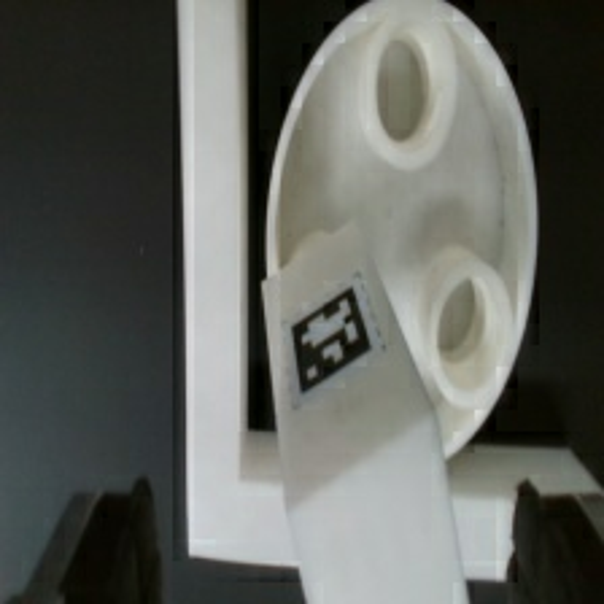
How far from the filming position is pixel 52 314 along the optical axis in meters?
0.19

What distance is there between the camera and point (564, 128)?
18.4 centimetres

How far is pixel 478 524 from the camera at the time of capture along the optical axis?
17.1 cm

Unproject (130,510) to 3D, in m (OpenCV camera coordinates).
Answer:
(-0.031, 0.022, 0.077)

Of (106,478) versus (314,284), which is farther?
(106,478)

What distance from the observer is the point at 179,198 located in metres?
0.18

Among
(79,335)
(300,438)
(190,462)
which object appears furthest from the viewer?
(79,335)

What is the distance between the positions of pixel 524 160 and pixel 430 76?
0.130 feet

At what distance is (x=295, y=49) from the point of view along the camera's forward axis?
17.7cm

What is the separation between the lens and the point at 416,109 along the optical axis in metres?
0.17

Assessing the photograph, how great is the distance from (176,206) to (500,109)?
5.25 inches

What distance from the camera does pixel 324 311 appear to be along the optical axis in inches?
4.96

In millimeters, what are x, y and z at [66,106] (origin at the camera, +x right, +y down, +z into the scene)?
(-100, -45, 177)

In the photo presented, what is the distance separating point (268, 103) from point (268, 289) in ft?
0.19

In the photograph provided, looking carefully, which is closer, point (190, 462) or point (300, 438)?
point (300, 438)

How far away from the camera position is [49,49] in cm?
17.5

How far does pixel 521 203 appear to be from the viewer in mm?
166

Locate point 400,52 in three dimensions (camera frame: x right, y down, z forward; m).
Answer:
(0.037, -0.055, 0.170)

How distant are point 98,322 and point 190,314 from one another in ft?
0.19

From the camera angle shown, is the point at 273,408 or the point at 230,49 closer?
the point at 230,49

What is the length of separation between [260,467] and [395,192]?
8.4 centimetres

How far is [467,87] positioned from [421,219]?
0.03 m

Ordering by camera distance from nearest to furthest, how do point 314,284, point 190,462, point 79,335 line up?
point 314,284, point 190,462, point 79,335
